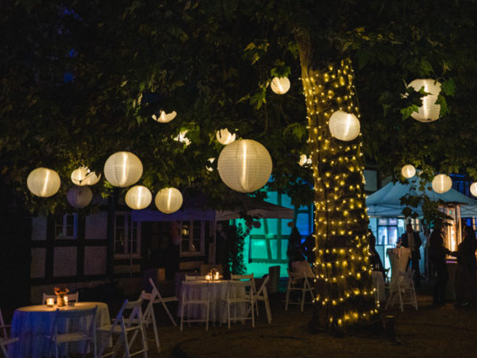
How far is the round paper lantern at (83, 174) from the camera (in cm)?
981.2
